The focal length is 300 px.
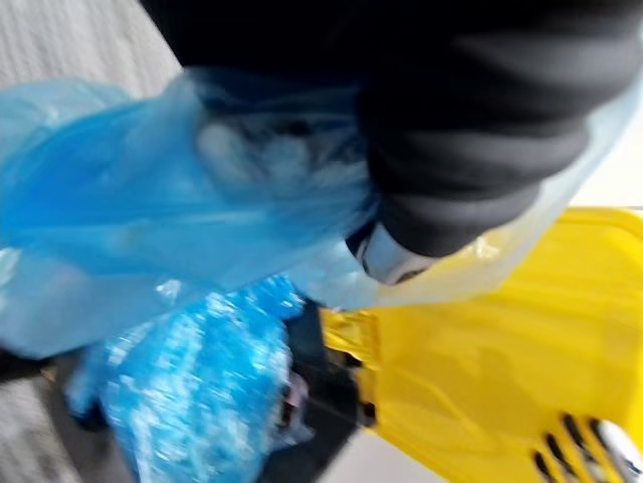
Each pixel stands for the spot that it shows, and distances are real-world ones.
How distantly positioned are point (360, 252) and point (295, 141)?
4.4cm

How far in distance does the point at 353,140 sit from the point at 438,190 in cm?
3.0

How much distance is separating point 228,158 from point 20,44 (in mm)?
602

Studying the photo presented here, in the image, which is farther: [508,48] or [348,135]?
[348,135]

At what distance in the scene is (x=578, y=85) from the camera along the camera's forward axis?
1.75 inches

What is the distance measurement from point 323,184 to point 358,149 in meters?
0.016

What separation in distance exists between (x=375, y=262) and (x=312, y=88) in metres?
0.055

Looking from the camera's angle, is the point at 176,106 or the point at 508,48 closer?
the point at 508,48

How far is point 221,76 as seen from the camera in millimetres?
76

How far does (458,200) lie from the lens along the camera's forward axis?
64 millimetres

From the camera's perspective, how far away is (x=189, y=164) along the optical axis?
100mm

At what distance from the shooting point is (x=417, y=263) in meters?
0.090

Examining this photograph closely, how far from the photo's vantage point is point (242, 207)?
0.110 meters

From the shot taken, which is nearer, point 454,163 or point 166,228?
point 454,163

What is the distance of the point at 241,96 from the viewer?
0.264ft

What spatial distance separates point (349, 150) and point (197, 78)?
4.4cm

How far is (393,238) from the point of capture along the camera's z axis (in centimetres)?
8.5

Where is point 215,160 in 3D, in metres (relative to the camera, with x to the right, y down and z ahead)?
(-0.035, -0.027, 0.092)

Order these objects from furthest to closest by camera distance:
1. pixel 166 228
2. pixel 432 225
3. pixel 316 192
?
pixel 166 228
pixel 316 192
pixel 432 225

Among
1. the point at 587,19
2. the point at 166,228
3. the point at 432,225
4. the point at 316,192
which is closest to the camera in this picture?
the point at 587,19

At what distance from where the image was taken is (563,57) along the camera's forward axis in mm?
43

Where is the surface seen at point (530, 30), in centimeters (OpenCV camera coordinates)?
(2.7, -3.0, 4.2)

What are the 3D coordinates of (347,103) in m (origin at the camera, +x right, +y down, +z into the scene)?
(0.004, -0.035, 0.073)
